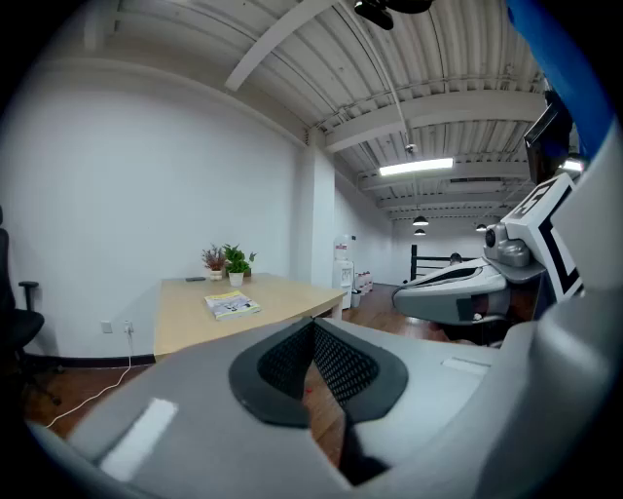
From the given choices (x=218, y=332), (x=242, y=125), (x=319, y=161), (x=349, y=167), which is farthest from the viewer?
(x=349, y=167)

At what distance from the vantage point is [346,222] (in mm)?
3120

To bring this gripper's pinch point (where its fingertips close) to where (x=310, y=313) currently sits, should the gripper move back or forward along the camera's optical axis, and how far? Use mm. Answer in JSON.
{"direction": "forward", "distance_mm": 532}

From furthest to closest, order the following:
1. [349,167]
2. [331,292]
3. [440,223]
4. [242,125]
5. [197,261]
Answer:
[440,223] > [349,167] > [242,125] > [197,261] > [331,292]

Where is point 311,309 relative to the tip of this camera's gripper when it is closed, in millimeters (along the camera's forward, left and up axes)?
(546, -3, -240)

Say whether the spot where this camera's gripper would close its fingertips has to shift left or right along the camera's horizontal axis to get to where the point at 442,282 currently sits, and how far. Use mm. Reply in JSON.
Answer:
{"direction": "right", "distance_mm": 111}

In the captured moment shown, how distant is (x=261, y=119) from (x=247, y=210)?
123.6 centimetres

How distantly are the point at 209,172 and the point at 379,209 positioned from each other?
5252 millimetres

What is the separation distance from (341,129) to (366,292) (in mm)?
3550

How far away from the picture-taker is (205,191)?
1.127m

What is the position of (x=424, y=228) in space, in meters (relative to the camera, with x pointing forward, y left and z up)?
(4.740, -4.401, 0.703)

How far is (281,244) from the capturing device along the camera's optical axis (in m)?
1.815

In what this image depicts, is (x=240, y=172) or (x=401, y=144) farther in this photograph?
(x=401, y=144)

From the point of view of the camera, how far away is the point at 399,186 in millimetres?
3838

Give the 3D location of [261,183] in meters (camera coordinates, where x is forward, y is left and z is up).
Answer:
(1.574, 0.556, 0.731)

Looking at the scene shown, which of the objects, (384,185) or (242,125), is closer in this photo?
(242,125)

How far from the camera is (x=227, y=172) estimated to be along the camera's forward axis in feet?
4.156

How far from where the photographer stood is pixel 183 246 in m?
1.001

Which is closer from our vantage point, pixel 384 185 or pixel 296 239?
pixel 296 239

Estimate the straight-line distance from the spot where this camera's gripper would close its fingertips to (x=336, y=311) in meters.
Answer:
0.907

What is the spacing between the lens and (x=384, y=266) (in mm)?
5219

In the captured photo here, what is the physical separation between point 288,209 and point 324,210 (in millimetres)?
538

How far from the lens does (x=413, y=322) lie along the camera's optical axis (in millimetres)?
1805

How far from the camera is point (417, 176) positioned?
275.4cm

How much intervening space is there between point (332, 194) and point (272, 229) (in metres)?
1.184

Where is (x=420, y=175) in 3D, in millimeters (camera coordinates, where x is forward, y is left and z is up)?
(2719, -2546, 1640)

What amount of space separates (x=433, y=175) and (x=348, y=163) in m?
2.031
